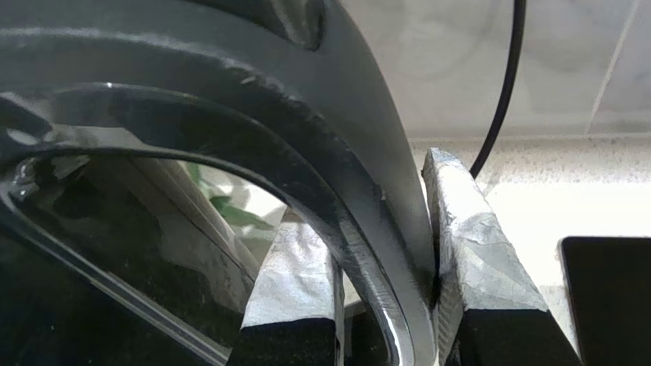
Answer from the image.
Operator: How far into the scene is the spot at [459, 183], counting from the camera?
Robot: 106mm
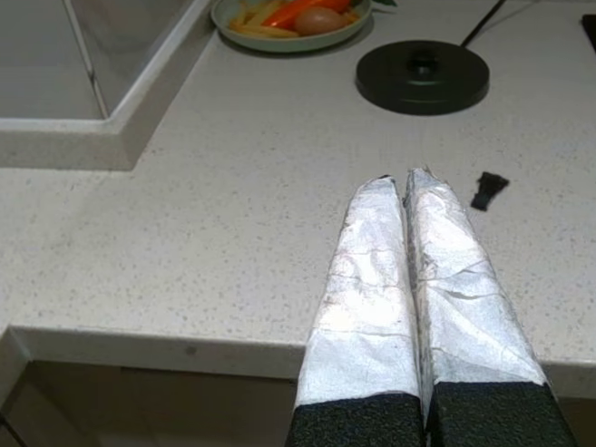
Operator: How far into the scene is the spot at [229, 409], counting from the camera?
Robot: 482mm
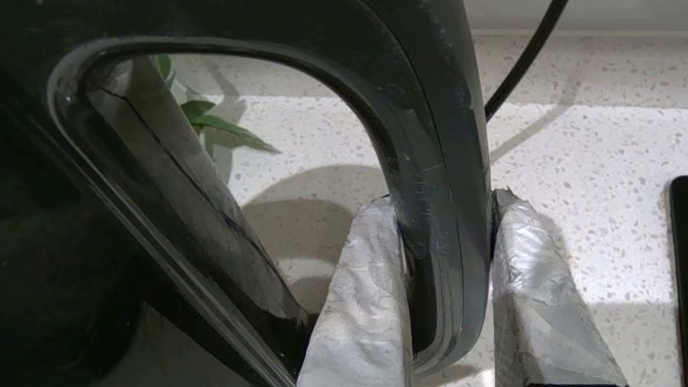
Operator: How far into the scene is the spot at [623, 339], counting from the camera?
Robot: 244mm
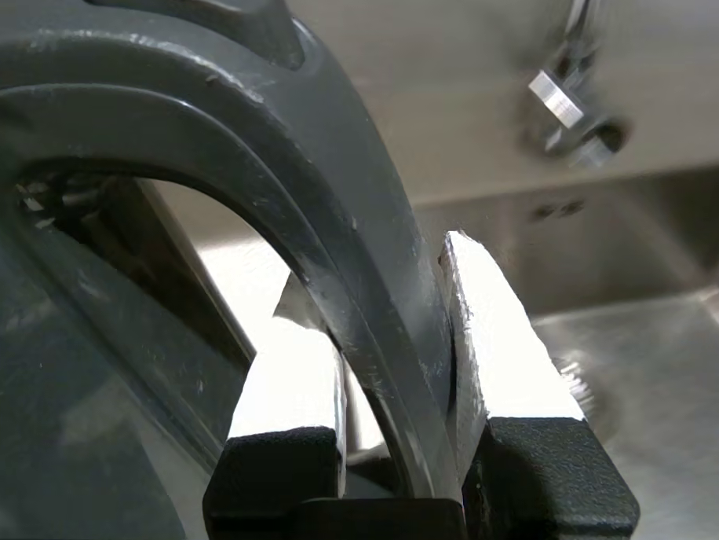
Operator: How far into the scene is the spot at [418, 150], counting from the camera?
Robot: 530mm
